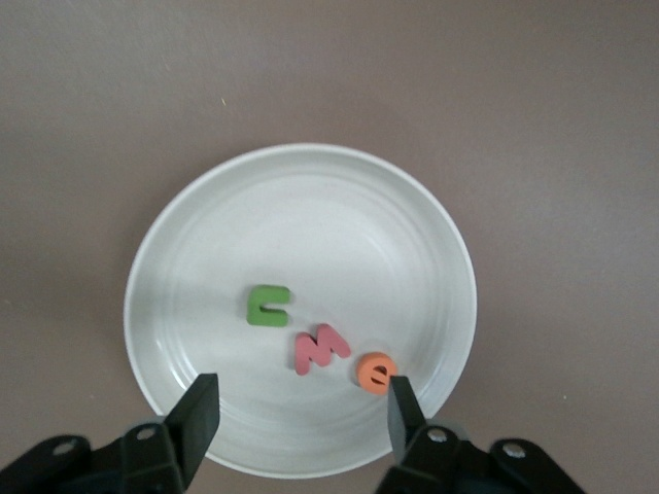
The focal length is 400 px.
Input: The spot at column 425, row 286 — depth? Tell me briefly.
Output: Along the camera's viewing axis, the spot at column 425, row 286 is 24.6 cm out.
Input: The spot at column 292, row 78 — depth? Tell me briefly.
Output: Along the camera's viewing axis, the spot at column 292, row 78 is 22.5 cm out.
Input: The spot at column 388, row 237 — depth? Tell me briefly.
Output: Along the camera's viewing axis, the spot at column 388, row 237 is 23.9 cm out.
